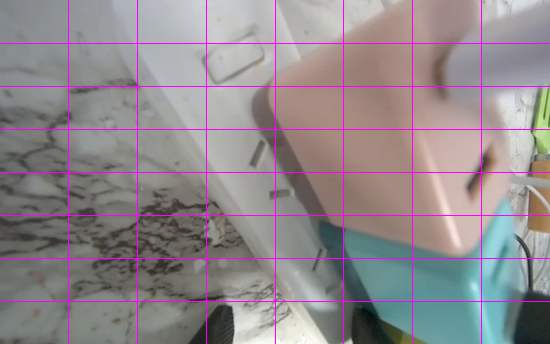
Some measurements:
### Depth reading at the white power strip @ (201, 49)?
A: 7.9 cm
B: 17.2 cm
A

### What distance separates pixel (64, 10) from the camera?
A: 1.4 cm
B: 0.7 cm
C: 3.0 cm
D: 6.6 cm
D

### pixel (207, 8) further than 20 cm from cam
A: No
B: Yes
A

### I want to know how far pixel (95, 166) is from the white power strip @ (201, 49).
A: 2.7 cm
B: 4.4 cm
B

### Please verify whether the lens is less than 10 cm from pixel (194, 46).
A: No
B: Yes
B

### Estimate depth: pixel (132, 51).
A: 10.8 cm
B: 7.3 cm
B

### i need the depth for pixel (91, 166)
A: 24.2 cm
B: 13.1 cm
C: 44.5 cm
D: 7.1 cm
D

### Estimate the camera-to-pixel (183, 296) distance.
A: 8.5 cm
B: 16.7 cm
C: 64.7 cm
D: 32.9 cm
A

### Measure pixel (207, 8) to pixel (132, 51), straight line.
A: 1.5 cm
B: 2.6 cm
B

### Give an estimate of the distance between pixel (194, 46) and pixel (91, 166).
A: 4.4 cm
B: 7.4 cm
A

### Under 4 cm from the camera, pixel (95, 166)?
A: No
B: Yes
A

